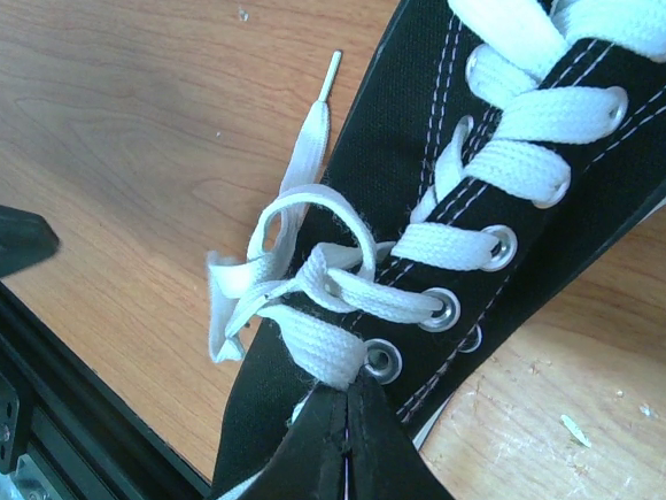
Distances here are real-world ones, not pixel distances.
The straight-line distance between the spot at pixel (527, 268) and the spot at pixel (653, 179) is 1.2 inches.
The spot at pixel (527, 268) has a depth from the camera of 4.0 inches.
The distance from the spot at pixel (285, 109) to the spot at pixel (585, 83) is 4.7 inches.
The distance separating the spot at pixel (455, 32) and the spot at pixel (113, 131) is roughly 7.6 inches.
